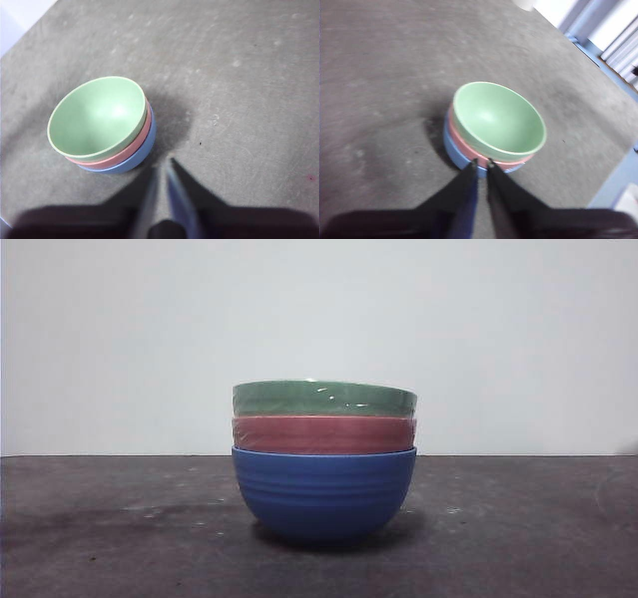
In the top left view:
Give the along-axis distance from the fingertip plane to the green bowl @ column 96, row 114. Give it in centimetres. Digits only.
26.5

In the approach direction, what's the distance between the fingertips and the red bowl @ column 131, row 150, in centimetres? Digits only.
15.8

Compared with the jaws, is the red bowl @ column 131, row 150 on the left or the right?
left

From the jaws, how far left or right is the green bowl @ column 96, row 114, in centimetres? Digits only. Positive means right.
-12.1

